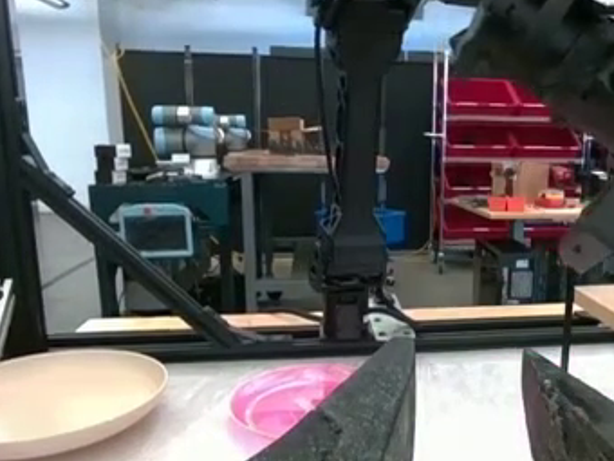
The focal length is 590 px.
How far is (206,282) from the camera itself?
306.9cm

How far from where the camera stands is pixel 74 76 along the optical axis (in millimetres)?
4812

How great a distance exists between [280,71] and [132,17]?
172.5 centimetres

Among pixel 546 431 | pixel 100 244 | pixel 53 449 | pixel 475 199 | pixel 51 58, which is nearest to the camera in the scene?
pixel 546 431

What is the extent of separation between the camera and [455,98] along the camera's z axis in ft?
11.973

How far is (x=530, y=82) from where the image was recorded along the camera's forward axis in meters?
0.319

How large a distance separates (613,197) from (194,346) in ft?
1.734

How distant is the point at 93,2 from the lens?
4.802m

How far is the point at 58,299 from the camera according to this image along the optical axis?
3.693 m

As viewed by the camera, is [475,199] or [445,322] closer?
[445,322]

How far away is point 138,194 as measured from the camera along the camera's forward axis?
2563 millimetres

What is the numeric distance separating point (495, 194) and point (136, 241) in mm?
1808

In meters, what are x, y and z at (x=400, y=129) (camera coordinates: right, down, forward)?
(0.615, -0.658, 3.807)

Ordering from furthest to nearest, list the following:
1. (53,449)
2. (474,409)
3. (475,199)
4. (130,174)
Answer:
(475,199)
(130,174)
(474,409)
(53,449)

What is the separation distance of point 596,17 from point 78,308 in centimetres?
359.1

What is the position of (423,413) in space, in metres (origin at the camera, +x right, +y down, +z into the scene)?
(0.110, 0.172, 0.535)

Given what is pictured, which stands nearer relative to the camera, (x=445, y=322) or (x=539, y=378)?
(x=539, y=378)

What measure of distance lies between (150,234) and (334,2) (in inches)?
82.84

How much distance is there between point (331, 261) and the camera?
0.672 metres

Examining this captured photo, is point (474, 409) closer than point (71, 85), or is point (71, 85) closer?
point (474, 409)

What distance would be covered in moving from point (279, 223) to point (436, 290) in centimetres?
100.5

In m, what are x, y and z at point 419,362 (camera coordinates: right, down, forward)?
(0.130, 0.151, 0.653)

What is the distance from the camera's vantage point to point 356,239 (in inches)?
26.33
